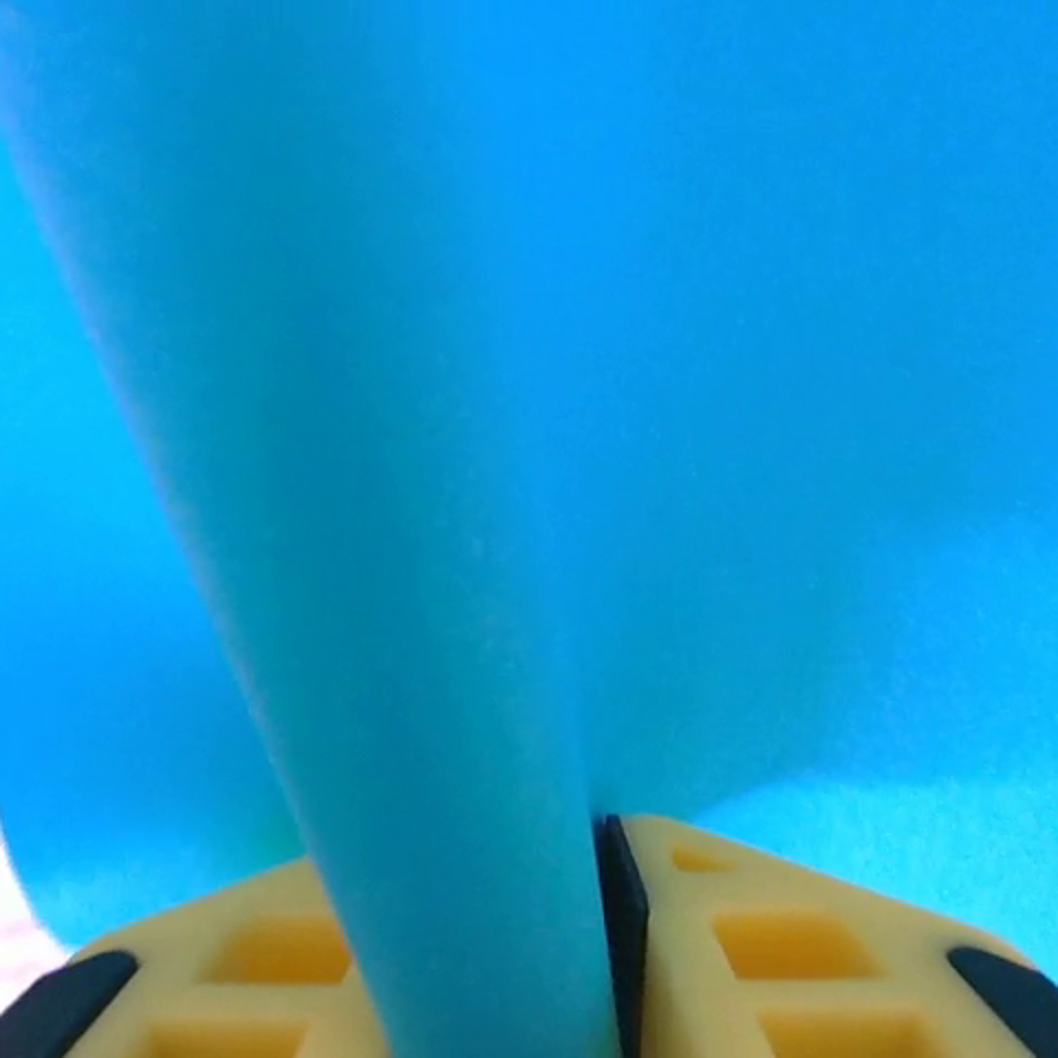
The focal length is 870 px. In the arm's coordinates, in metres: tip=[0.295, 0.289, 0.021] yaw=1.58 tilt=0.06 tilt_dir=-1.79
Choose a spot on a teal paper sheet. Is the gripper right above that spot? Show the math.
Teal paper sheet: pixel (790, 384)
Where the gripper would land: (540, 804)
Offset right in the image: about 0.022 m
Offset up in the image: about 0.050 m
Image right, in the arm's axes = (cos(yaw), sin(yaw)) = (cos(1.58), sin(1.58)) = (-0.009, 1.000)
Image up, in the arm's axes = (-sin(yaw), cos(yaw)) = (-1.000, -0.009)
Move = offset right * image right + offset up * image up = 0.022 * (-0.009, 1.000) + 0.050 * (-1.000, -0.009) = (-0.050, 0.022) m
Target = tip + move = (0.295, 0.289) + (-0.050, 0.022) = (0.245, 0.311) m
Length of the move = sqrt((-0.050)^2 + 0.022^2) = 0.055 m
Lined up (within 0.02 m)? 0.055 >= 0.02, so no
